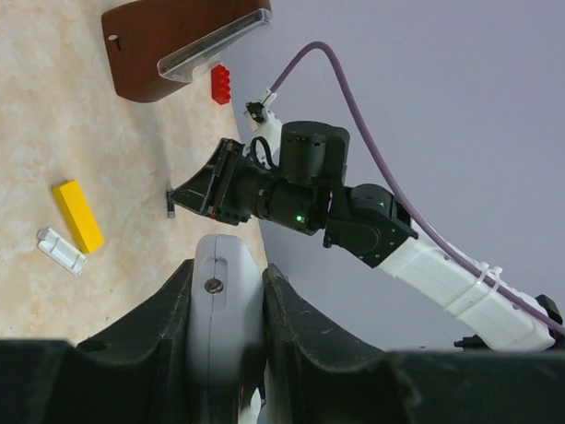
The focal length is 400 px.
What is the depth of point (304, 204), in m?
0.432
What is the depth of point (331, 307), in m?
0.881
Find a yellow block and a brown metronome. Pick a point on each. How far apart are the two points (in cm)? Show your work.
Yellow block: pixel (68, 194), depth ≈ 40.5 cm
Brown metronome: pixel (169, 36), depth ≈ 46.0 cm
Difference in the image plane ≈ 20.9 cm
Depth difference = 46.0 - 40.5 = 5.5 cm
Distance = √(difference in the image plane² + depth difference²) = √(20.9² + 5.5²) = 21.6 cm
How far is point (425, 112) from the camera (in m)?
0.690
